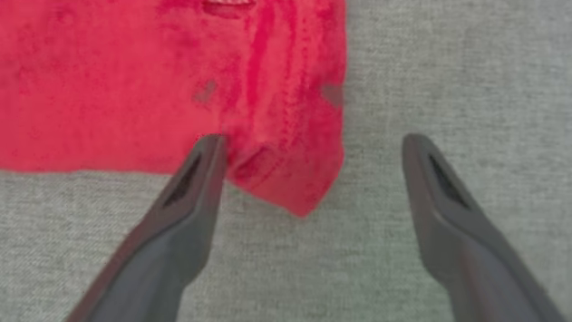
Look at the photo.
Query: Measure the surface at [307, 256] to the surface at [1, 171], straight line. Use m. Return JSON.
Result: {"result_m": 0.095}
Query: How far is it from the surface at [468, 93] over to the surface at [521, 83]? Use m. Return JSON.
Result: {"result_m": 0.018}
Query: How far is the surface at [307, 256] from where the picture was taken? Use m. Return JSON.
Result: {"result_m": 0.135}
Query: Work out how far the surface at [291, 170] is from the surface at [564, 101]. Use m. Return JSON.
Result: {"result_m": 0.090}
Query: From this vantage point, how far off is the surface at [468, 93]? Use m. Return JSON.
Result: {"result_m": 0.134}
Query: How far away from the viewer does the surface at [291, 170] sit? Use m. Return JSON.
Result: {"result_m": 0.116}
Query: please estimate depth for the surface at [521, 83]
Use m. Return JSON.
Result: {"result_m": 0.134}
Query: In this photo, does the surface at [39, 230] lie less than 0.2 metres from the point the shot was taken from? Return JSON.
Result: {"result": true}
